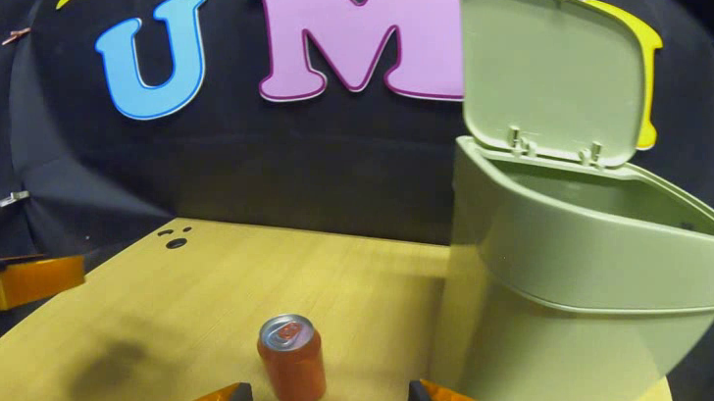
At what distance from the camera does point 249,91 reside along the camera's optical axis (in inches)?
19.40

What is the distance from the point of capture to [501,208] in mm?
128

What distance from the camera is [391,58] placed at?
42.5cm

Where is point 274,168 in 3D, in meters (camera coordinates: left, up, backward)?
(0.158, 0.075, -0.595)

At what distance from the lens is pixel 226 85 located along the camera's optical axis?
0.488m

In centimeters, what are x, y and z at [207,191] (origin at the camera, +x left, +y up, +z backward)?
(34.2, 3.4, -67.3)

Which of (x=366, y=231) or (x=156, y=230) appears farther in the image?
(x=156, y=230)

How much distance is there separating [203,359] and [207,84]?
50.9cm

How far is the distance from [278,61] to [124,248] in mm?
636

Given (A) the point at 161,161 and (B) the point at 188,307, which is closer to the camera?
(B) the point at 188,307

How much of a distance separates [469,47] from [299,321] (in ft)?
1.035

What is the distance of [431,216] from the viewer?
1.924 feet

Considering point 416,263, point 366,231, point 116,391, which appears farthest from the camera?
point 366,231

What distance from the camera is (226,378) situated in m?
0.298

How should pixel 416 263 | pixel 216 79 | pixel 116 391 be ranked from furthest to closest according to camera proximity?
pixel 416 263 > pixel 216 79 > pixel 116 391

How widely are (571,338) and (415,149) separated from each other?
42.9 centimetres

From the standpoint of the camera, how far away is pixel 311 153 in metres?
0.555

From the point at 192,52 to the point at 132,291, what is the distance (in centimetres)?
51.2

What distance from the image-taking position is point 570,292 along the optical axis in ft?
0.334

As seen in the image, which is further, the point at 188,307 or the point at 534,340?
the point at 188,307

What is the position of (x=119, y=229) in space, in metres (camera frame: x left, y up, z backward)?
(0.667, -0.061, -0.706)

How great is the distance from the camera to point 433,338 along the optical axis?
0.383 metres

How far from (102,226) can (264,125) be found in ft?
1.999
